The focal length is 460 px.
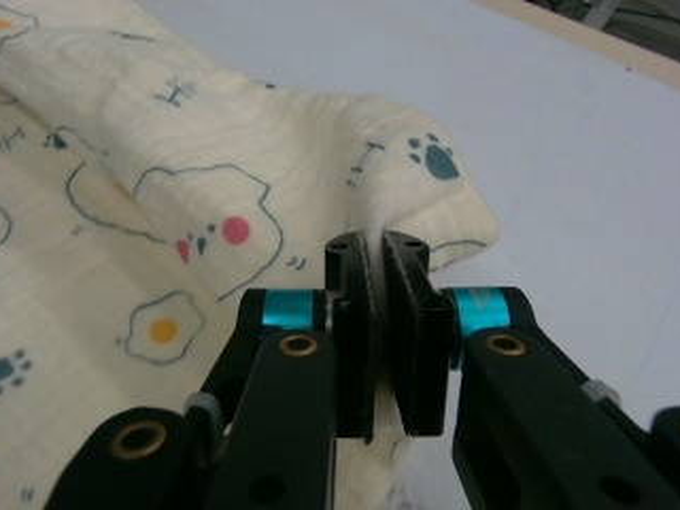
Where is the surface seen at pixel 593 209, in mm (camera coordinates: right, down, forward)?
(118, -21, 218)

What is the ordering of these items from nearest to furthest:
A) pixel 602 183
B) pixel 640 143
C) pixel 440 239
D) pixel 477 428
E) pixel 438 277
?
pixel 477 428 → pixel 440 239 → pixel 438 277 → pixel 602 183 → pixel 640 143

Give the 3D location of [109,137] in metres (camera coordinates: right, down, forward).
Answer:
(-0.083, -0.043, 0.164)

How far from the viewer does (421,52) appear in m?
0.287

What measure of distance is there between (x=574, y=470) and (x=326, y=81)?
248 millimetres

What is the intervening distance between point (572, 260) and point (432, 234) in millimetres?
99

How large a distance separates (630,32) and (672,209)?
1782mm

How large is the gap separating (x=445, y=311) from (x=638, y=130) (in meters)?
0.243

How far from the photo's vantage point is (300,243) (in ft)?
0.432

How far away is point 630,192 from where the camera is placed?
0.227 meters

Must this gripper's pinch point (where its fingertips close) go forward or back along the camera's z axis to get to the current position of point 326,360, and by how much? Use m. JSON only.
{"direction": "back", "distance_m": 0.049}

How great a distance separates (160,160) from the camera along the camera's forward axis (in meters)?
0.148

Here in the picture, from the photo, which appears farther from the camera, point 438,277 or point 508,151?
point 508,151

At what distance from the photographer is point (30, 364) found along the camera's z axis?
157 mm

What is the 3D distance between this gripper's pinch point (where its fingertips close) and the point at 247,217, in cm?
4.2

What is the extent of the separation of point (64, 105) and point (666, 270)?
0.254 m

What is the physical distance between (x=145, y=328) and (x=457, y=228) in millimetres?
117

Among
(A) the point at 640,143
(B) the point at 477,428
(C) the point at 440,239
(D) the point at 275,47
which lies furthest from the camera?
(D) the point at 275,47

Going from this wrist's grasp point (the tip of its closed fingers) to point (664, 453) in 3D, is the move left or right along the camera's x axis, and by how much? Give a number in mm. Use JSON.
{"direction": "right", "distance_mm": 32}

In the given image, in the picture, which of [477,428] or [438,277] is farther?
[438,277]

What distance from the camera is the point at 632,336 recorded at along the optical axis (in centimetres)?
18.1

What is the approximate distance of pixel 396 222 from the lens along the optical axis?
123mm

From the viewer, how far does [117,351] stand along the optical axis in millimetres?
162

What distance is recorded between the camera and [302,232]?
134 millimetres

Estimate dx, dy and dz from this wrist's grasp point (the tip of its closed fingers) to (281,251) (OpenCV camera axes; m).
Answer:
(-0.022, -0.007, 0.017)

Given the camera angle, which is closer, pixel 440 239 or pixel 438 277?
pixel 440 239

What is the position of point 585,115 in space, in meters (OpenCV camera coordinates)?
(0.136, -0.077, 0.260)
